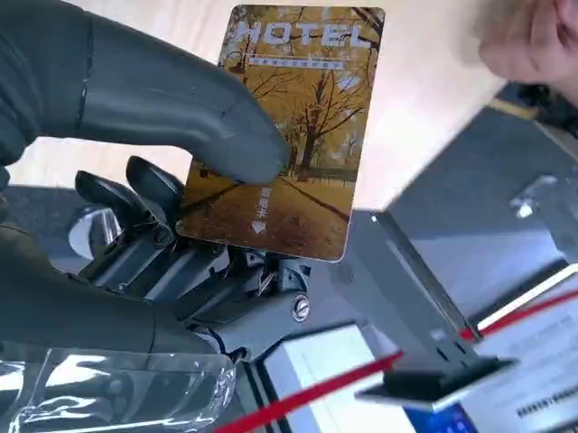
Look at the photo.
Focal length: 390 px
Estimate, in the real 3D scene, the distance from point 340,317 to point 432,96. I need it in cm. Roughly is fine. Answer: 356 centimeters
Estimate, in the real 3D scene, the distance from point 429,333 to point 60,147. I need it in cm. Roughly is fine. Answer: 125 centimeters
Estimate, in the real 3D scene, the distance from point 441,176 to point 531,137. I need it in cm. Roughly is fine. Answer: 70 centimeters
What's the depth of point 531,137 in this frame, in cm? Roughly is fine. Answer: 256 centimeters, roughly.
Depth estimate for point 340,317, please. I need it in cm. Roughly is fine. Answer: Looks like 383 centimeters.
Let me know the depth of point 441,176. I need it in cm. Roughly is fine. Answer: The camera is 243 centimeters from point 441,176.
